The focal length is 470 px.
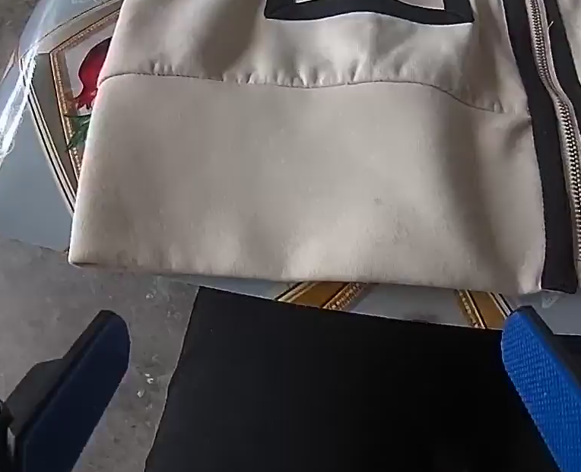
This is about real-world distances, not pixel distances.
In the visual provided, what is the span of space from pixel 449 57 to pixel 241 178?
0.118m

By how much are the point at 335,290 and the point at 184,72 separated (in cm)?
12.2

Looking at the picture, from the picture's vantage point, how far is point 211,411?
0.221 m

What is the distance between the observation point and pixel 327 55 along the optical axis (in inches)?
8.44

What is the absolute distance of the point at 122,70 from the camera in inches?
8.19

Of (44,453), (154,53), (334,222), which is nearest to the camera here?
(44,453)

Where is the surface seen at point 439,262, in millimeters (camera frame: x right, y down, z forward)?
(59, 11, 180)

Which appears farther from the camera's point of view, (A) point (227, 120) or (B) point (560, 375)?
(A) point (227, 120)

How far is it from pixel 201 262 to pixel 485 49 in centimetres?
18.0

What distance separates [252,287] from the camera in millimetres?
191

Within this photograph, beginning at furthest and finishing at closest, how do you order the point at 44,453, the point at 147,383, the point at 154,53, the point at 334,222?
the point at 147,383
the point at 154,53
the point at 334,222
the point at 44,453

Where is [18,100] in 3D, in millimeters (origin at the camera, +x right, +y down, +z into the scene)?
(-154, -72, 224)

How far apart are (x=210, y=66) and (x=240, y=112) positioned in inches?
1.27

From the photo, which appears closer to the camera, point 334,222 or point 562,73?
point 334,222

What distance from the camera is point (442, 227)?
18.2cm

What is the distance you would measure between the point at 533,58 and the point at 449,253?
5.28 inches

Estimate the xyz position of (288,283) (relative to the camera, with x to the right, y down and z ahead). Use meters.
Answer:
(-0.001, 0.020, 0.191)

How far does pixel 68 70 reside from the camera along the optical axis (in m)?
0.228

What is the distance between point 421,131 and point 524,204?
0.185ft

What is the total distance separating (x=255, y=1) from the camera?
9.37 inches

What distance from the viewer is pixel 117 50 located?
0.700ft

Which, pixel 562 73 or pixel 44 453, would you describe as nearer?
pixel 44 453

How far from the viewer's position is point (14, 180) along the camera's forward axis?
204mm
